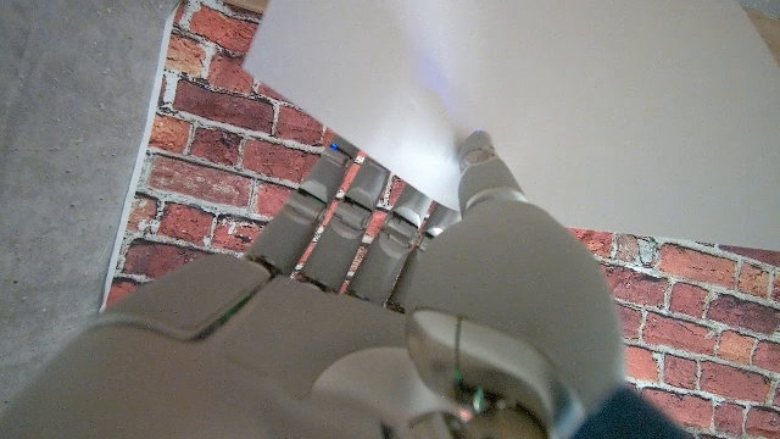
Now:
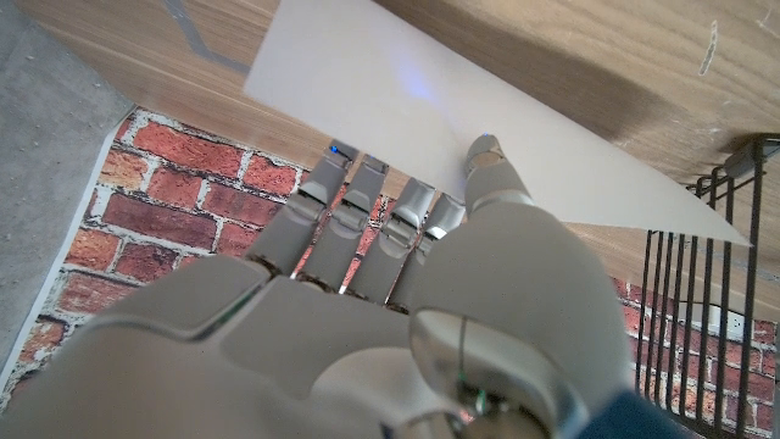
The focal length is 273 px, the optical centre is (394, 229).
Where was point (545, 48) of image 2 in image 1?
out of view
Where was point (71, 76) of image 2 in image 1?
out of view
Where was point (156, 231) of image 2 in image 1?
[220, 116]
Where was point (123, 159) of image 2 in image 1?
[183, 44]
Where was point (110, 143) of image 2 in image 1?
[170, 27]
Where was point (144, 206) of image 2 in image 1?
[207, 93]
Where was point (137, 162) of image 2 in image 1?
[195, 49]
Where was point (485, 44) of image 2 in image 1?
out of view
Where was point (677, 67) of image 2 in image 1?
out of view
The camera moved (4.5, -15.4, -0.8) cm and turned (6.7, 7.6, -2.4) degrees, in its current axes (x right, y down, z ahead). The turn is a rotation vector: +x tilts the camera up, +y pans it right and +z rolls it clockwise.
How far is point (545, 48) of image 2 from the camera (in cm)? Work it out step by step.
Match in image 1: out of view, so can't triangulate
Estimated depth ≈ 18.5 cm
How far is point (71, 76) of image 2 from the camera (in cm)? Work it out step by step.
Match in image 1: out of view, so can't triangulate
Estimated depth ≈ 38.8 cm
